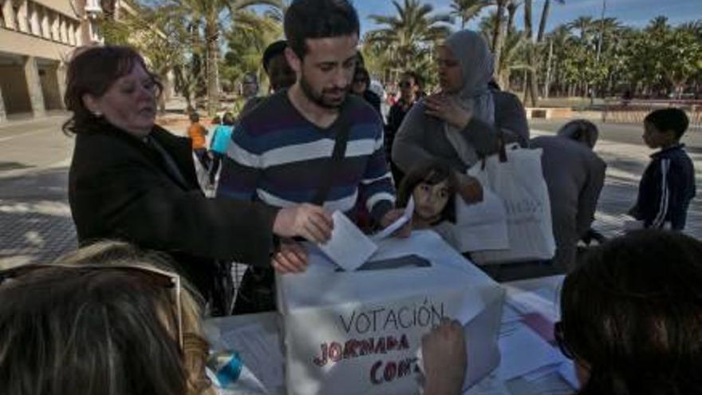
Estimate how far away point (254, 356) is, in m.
1.466
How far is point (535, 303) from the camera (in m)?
1.763
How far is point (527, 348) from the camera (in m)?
1.452
